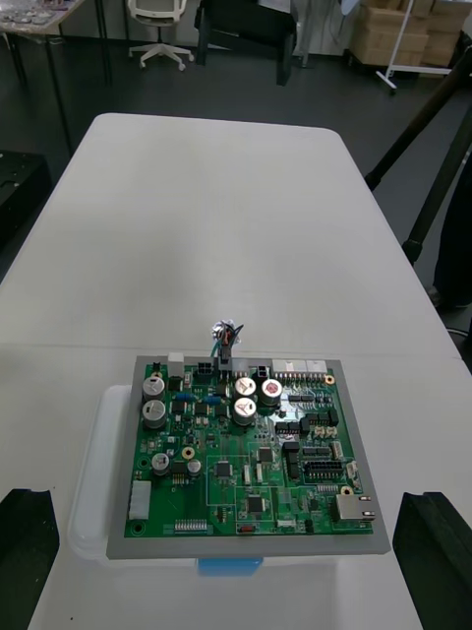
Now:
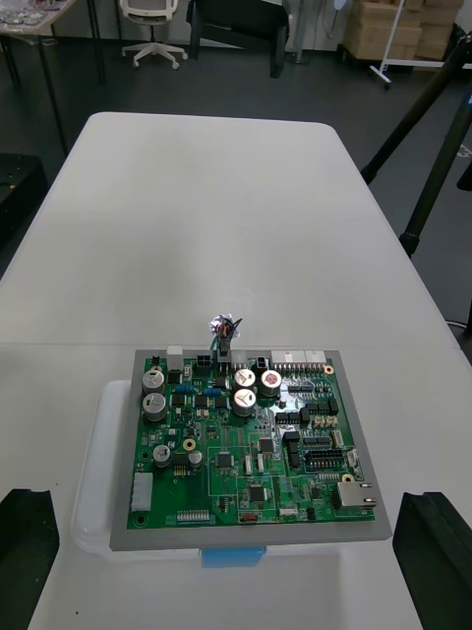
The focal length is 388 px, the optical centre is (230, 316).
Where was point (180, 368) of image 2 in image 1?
[180, 375]
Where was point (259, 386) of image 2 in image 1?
[259, 395]
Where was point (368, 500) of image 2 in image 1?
[366, 513]
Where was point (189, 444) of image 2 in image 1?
[188, 452]
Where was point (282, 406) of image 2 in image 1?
[282, 415]
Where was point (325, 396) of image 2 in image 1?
[326, 406]
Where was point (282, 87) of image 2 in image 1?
[288, 90]
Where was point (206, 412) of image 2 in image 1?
[206, 421]
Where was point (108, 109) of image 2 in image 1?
[114, 110]
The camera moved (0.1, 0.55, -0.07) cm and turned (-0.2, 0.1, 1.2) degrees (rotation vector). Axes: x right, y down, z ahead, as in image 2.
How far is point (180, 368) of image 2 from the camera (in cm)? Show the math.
In image 1: (180, 375)
Lens distortion: small
Without the rotation = (180, 375) rotated by (0.2, -0.1, -1.2) degrees = (181, 375)
Shift in y = 375 − 368 = 7 px, too small to triangulate
Estimated depth ≈ 34.2 cm
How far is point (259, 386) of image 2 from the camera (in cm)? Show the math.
In image 1: (259, 395)
Lens distortion: small
Without the rotation = (259, 395) rotated by (0.2, -0.1, -1.2) degrees = (260, 393)
Shift in y = 393 − 386 = 7 px, too small to triangulate
Estimated depth ≈ 33.3 cm
